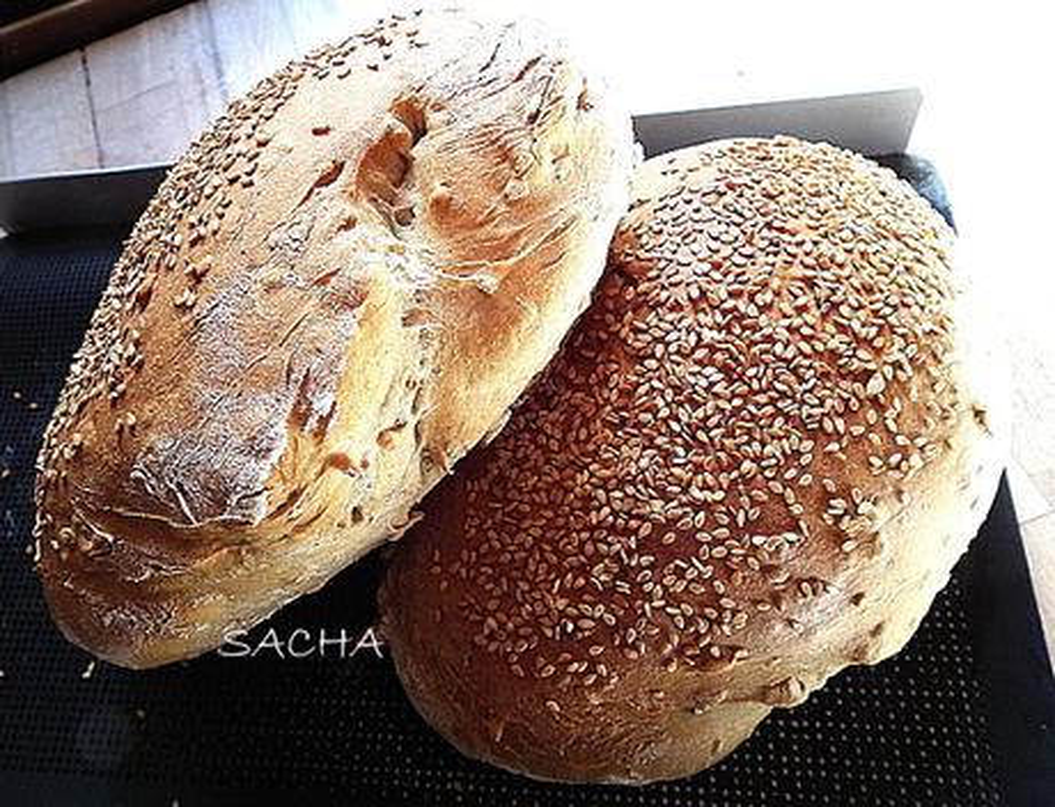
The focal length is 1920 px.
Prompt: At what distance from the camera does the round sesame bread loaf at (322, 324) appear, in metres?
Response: Maybe 0.408 m.

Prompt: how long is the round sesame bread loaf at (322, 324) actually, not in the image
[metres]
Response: Roughly 0.170 m.

